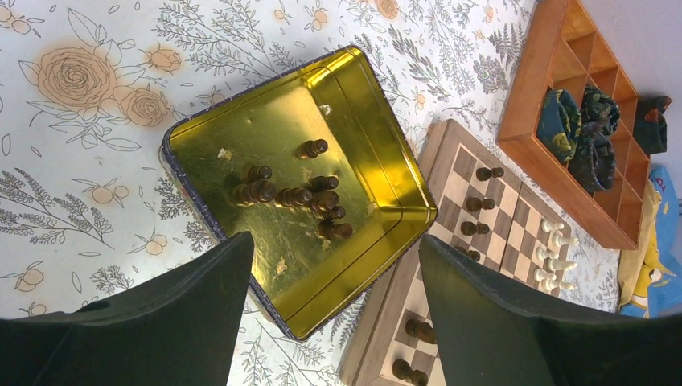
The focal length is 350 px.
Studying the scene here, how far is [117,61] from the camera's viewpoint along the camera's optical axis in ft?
0.77

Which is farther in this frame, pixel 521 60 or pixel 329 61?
pixel 521 60

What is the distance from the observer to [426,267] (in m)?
0.14

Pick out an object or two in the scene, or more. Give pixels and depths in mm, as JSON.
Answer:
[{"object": "gold tray", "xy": [241, 145], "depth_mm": 271}, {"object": "floral worktop", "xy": [88, 121], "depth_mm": 224}]

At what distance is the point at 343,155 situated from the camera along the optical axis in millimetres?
321

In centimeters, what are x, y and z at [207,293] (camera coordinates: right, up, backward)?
(-3.9, -2.8, -9.8)

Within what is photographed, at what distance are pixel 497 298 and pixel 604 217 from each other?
22.11 inches

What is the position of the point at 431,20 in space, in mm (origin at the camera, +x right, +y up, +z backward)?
(103, 204, -397)

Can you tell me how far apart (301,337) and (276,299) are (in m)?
0.05

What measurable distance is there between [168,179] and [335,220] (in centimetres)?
14.0

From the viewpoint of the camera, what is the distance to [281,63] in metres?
0.30

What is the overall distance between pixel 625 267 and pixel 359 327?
1.932 ft

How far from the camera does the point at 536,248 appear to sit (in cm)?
44.7

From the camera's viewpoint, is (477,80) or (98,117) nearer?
(98,117)

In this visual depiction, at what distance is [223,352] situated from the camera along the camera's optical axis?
0.11 meters

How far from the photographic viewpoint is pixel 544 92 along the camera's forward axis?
431 millimetres

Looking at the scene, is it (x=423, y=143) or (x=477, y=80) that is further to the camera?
(x=477, y=80)

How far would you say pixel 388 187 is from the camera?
33.0 centimetres
